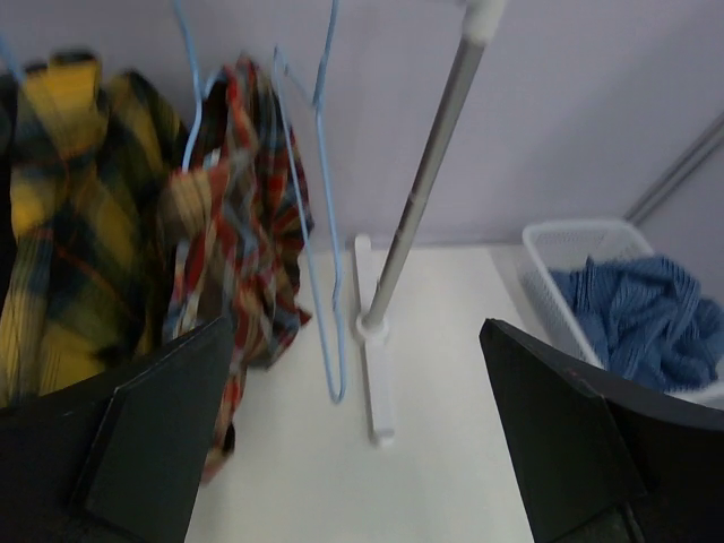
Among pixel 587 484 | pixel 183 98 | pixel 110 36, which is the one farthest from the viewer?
pixel 183 98

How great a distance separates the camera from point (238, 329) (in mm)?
384

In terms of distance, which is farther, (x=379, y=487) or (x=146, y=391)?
(x=379, y=487)

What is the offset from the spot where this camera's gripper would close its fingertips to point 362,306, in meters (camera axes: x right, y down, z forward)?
(0.000, 0.030, 0.577)

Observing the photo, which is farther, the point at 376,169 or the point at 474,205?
the point at 474,205

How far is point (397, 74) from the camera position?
1.859 ft

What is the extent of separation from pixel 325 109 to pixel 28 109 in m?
0.38

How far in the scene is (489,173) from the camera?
0.76 meters

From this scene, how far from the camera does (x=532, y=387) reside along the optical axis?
111mm

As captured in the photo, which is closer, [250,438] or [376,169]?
[250,438]

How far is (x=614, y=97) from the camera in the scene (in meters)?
0.67

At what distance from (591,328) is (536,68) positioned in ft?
1.29

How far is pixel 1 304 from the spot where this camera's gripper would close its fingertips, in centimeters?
22.8

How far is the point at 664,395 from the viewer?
8.7 cm

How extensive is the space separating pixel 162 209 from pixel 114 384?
220 mm

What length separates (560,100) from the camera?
65.5 centimetres

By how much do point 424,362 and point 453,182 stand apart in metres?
0.31

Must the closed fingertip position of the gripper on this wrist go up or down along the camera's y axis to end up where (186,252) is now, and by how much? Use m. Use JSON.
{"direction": "up", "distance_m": 0.034}

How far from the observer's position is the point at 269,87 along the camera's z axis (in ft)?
1.71

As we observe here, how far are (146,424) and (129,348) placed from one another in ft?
0.96

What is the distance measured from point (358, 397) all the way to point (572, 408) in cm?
58.7

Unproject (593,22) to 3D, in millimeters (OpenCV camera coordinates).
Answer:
(296, -327, 562)

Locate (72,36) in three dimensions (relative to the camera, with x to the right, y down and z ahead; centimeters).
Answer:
(-30.3, -24.9, 45.5)

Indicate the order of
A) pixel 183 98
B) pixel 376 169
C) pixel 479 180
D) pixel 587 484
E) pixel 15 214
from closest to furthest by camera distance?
pixel 587 484 → pixel 15 214 → pixel 183 98 → pixel 376 169 → pixel 479 180

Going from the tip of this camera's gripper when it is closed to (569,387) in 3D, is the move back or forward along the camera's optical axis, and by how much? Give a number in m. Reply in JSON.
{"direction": "back", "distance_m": 0.058}

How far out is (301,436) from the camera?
0.60 meters

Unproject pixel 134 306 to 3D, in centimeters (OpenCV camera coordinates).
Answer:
(-18.5, 2.4, 35.3)
